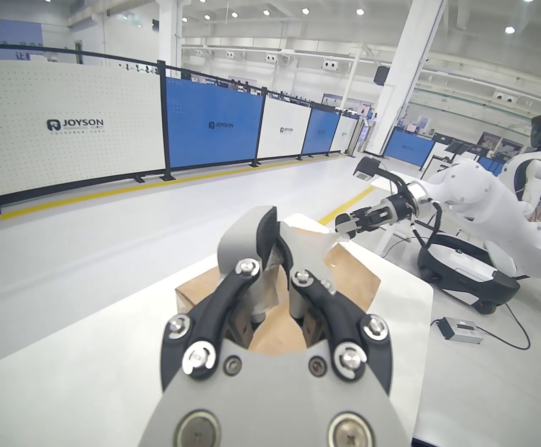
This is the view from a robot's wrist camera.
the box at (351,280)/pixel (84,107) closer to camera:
the box at (351,280)
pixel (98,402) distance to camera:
0.28 m
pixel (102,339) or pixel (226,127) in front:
pixel (102,339)
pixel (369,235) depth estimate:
2.22 m
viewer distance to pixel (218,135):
2.57 m
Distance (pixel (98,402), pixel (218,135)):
2.73 m
